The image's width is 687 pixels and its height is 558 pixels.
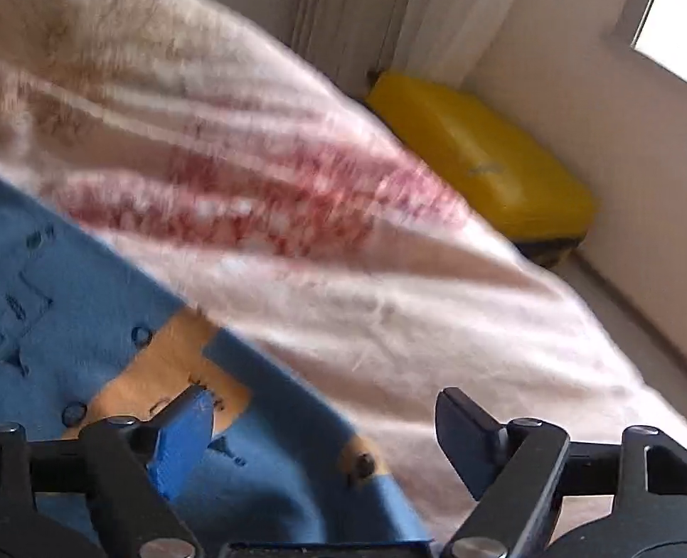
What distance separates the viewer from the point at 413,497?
171 millimetres

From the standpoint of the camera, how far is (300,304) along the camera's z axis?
218 millimetres

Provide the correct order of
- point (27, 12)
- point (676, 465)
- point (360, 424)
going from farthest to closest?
point (27, 12) → point (360, 424) → point (676, 465)

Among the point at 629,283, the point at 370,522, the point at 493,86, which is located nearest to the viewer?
the point at 370,522

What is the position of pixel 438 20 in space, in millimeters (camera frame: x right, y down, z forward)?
(287, -766, 1435)

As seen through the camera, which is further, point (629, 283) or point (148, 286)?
point (629, 283)

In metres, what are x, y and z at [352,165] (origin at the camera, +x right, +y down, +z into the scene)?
(0.005, -0.062, 0.286)

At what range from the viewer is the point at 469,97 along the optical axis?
1.52 metres

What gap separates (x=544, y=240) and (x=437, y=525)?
1.23 meters

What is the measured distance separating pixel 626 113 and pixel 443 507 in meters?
1.32

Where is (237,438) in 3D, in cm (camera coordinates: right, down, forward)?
(-3.5, 5.4, 17.1)

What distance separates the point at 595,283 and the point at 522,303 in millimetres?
1292

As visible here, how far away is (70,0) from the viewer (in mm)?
344

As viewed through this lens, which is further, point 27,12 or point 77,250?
point 27,12

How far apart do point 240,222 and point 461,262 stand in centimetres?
10.7

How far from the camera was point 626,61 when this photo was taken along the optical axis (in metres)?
1.13

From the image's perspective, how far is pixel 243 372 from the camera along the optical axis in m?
0.18

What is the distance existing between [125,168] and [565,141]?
1336 millimetres

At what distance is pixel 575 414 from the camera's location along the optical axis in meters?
0.20

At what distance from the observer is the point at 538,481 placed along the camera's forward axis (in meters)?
0.07

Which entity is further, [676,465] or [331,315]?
[331,315]

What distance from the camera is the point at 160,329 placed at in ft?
0.63

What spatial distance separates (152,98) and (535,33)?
132.2cm
